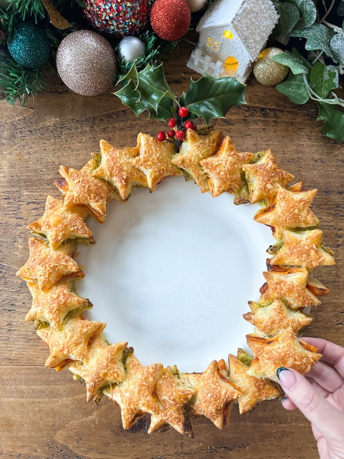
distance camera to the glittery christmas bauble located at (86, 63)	0.600 meters
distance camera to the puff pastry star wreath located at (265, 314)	0.595 meters
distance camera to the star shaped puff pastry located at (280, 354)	0.571 meters
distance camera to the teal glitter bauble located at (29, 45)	0.603 meters
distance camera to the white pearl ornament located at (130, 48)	0.614 meters
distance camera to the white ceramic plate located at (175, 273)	0.643 meters
